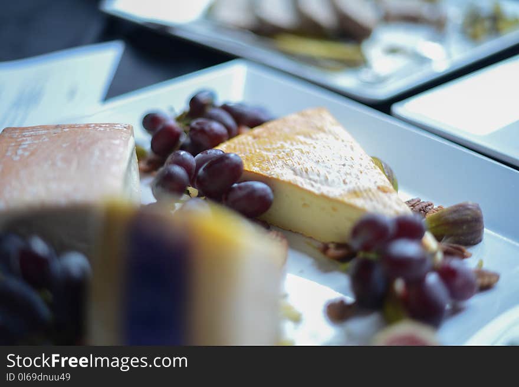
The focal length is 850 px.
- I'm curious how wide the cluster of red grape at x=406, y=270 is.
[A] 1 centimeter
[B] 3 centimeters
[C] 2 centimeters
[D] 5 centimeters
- D
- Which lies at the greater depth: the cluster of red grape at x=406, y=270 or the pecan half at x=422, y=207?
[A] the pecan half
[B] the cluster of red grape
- A
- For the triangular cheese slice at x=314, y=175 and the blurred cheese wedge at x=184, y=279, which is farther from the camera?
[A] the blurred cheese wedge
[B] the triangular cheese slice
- B
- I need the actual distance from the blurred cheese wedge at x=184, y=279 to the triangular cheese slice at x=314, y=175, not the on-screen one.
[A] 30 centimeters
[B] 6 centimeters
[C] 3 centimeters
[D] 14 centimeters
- D
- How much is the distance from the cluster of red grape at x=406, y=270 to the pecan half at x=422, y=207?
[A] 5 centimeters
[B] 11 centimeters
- B
